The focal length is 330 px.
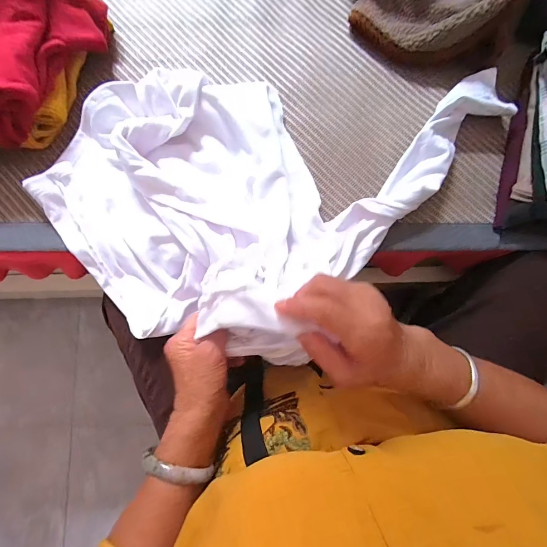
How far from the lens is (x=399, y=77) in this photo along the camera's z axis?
479 millimetres

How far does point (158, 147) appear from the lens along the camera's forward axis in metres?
0.43

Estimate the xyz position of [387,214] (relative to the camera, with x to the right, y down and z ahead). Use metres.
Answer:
(0.144, -0.075, 0.418)

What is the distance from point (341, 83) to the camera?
47.7 cm

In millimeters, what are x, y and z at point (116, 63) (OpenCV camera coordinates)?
(-223, -298, 469)

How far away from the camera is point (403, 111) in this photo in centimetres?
47.2

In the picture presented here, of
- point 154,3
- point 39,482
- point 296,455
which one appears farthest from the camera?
point 39,482

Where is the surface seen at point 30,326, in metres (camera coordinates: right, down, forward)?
(-0.602, 0.132, 0.820)

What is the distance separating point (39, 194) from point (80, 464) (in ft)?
2.24

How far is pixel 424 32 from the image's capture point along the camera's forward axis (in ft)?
1.47

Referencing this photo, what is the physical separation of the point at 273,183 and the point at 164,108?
0.17m

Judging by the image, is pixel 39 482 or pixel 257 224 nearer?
pixel 257 224

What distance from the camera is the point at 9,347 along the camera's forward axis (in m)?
0.81

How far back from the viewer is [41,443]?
79.1cm

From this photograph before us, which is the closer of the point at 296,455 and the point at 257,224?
the point at 296,455

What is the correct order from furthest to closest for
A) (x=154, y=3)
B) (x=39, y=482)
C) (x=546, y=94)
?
(x=39, y=482)
(x=154, y=3)
(x=546, y=94)

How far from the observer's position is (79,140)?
43.7cm

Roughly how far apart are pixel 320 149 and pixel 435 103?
178mm

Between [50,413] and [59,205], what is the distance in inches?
24.87

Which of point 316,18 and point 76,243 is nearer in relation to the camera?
point 76,243

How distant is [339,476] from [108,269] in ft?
1.15

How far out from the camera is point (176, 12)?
1.600 feet

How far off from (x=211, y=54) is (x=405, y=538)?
0.57m
